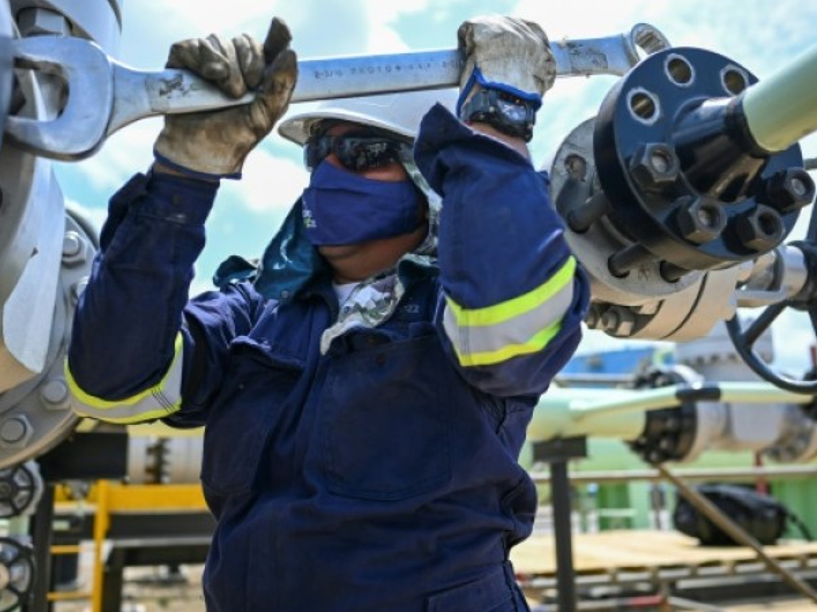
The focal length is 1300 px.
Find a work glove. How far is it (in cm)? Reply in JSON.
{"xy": [232, 79], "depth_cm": 143.2}
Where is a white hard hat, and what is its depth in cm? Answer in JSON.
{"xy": [368, 112], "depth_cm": 183.5}
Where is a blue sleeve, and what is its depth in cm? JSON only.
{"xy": [499, 261], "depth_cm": 149.5}
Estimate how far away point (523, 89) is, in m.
1.633
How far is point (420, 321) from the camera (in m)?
1.683
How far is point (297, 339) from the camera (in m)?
1.773
